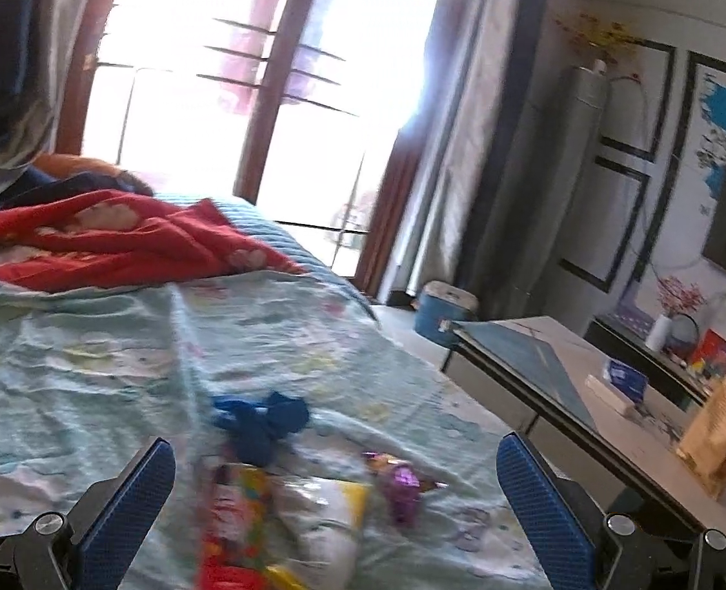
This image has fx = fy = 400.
Guess how far the red candy tube located at <228, 543> is from the lens. I need it in centimetres.
16.4 centimetres
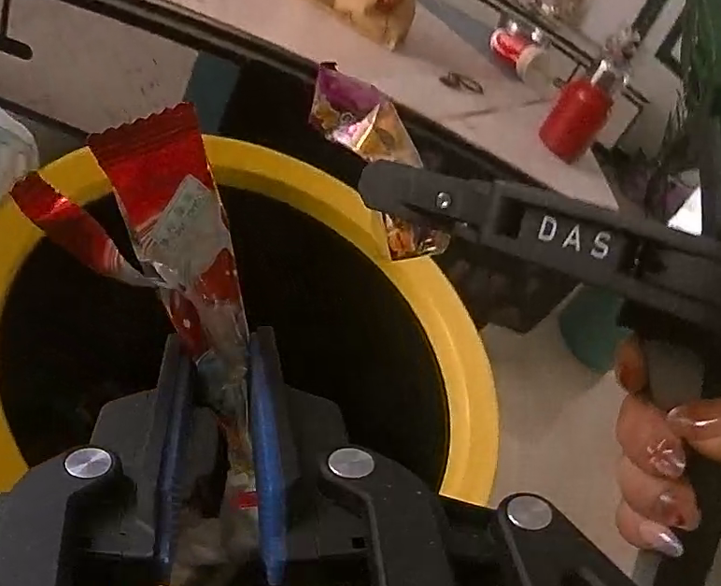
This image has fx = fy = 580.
Guess how far the red wrapper located at <183, 232> is from the lens. I need it in centimetres.
10.4 centimetres
